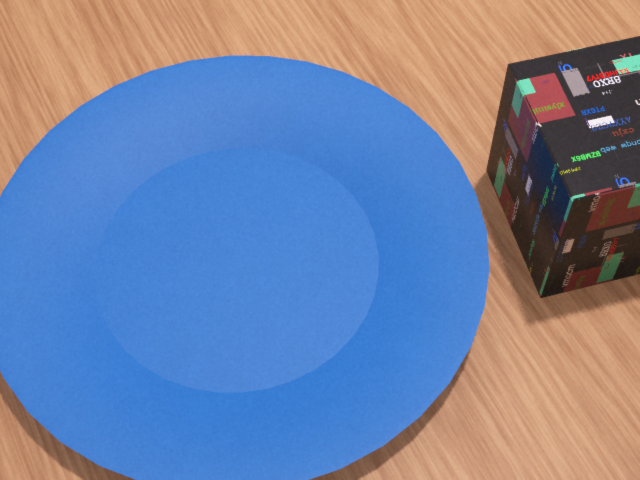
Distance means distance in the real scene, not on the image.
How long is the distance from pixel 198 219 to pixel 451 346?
5.02 inches

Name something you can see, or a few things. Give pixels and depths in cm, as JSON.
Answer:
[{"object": "plate", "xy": [237, 272], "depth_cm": 46.8}]

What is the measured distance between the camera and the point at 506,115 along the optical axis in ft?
1.487

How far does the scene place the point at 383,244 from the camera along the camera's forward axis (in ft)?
1.554

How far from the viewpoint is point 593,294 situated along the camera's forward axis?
465mm

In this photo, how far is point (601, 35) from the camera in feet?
1.783

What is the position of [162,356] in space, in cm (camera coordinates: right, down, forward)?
(-6.5, 4.8, 44.7)

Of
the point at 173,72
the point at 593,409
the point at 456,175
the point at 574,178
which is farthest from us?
the point at 173,72

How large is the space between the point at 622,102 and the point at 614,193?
43 mm

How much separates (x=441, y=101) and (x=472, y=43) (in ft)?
0.134

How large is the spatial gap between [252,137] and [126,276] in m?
0.090

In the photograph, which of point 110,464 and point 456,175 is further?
point 456,175

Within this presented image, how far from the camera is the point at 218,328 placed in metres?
0.454

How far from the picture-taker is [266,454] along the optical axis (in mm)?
414

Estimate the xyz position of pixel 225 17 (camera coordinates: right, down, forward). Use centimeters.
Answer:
(-4.8, -11.3, 55.3)

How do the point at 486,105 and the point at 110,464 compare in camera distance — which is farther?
the point at 486,105

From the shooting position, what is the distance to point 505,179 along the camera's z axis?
1.555ft

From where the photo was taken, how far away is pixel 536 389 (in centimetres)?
44.2
